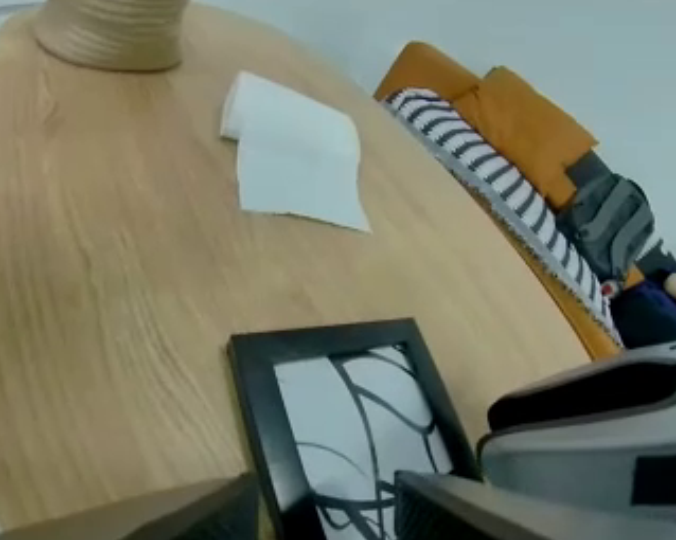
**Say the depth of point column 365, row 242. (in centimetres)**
23.2 centimetres

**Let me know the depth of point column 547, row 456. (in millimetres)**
89 millimetres

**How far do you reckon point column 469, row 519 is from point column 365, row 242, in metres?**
0.193 metres

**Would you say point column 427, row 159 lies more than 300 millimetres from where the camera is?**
Yep

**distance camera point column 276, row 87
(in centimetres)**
24.5 centimetres

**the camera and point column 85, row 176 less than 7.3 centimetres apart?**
Nope

